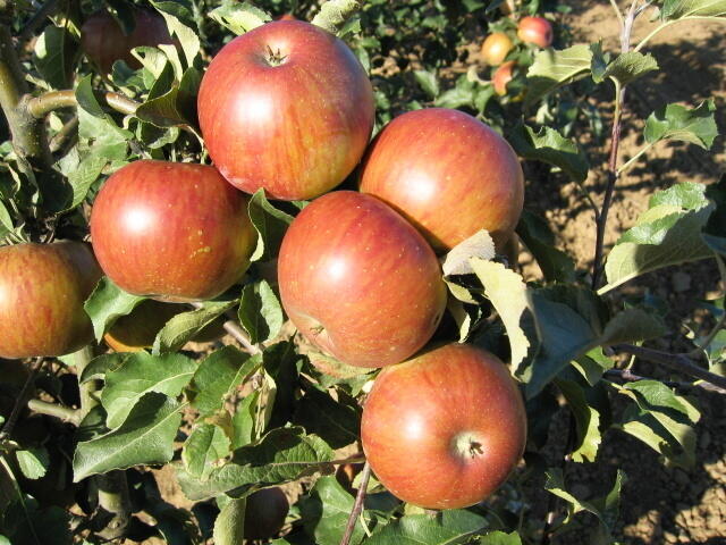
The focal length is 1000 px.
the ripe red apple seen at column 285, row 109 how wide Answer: approximately 7.6 cm
